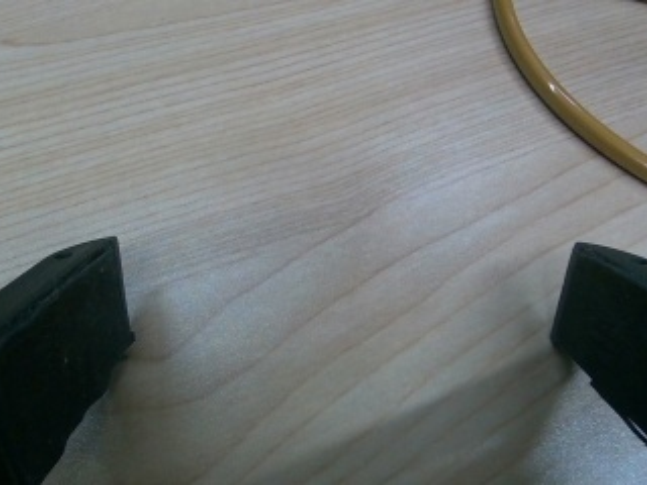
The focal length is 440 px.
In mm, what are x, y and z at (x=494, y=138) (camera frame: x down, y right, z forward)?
(-34, 56, 147)

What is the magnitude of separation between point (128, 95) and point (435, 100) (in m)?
0.104

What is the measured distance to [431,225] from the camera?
0.432ft

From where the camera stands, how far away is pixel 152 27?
6.26 inches

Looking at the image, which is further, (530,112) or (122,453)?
(530,112)

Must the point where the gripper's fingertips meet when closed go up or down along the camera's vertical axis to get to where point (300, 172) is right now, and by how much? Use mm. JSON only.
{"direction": "up", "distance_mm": 29}

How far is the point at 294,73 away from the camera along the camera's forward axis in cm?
15.3

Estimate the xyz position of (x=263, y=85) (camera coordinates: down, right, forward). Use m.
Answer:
(-0.054, -0.021, 0.150)

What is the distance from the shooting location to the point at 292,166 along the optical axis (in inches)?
5.39

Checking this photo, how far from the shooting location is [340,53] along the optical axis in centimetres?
15.8

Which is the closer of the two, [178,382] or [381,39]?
[178,382]

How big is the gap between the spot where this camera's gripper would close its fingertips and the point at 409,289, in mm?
23

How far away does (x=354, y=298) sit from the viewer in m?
0.121

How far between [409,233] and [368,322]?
3.0cm

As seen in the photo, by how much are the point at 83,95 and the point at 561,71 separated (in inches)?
6.70

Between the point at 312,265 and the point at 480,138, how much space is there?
72mm

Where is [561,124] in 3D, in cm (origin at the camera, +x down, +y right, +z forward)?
(-4.0, 8.0, 15.1)

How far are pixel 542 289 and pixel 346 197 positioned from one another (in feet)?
0.201

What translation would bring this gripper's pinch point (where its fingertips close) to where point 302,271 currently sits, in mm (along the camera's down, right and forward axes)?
(1, -9, 9)

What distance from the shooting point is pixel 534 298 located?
0.125 meters

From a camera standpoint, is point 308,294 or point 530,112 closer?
point 308,294

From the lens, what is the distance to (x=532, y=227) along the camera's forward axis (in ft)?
0.440

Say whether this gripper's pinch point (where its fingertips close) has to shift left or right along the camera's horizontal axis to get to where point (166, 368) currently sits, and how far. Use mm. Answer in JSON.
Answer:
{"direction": "left", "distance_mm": 43}

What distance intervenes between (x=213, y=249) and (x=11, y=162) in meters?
0.072

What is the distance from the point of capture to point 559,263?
130 mm
